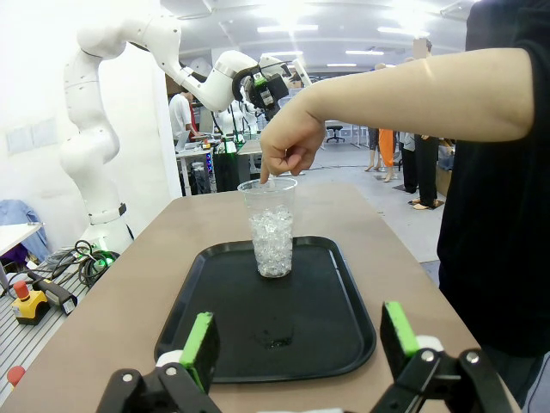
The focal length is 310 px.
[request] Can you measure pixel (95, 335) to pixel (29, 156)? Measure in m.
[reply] about 2.264 metres
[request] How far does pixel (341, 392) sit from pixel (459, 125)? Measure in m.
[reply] about 0.296 metres
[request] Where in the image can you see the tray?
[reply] (345, 345)
